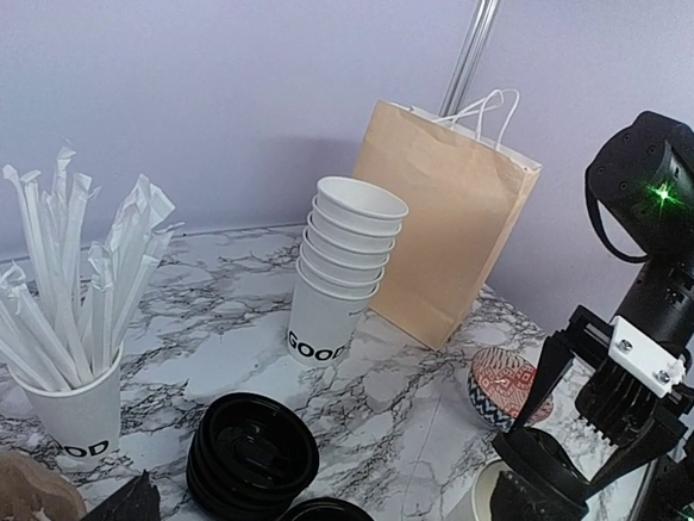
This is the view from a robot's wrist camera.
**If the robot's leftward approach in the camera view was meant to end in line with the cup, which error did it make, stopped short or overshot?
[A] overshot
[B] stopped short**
B

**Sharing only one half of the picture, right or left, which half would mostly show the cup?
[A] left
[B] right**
A

